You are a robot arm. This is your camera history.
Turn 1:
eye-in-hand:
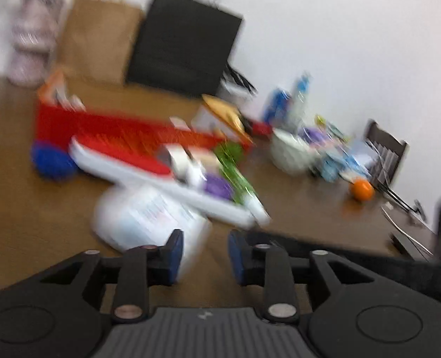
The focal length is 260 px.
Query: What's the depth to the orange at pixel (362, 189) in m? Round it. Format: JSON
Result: {"result_m": 0.61}
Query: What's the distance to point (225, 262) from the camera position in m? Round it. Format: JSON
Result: {"result_m": 0.25}
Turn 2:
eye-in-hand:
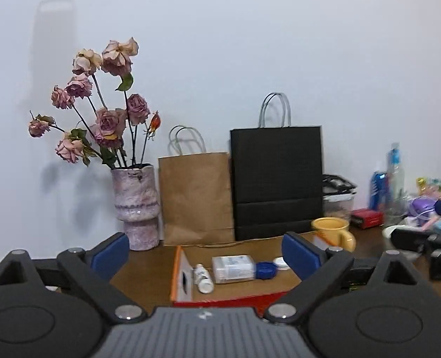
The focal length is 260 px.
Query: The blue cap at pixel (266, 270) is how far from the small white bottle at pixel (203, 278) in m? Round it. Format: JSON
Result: {"result_m": 0.13}
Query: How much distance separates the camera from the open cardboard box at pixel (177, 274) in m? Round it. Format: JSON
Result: {"result_m": 0.44}
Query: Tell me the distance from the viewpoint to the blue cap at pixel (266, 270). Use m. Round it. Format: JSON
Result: {"result_m": 0.53}
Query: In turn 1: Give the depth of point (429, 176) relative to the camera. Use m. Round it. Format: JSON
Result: {"result_m": 1.31}
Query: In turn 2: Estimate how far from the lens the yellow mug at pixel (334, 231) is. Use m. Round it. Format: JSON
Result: {"result_m": 0.59}
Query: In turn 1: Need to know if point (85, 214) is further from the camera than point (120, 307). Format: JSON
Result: {"result": true}
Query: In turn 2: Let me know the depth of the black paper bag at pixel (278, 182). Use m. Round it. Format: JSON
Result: {"result_m": 0.70}
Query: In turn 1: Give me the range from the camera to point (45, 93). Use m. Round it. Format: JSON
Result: {"result_m": 0.28}
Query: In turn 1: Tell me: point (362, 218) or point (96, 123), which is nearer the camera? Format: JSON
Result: {"result": "point (96, 123)"}
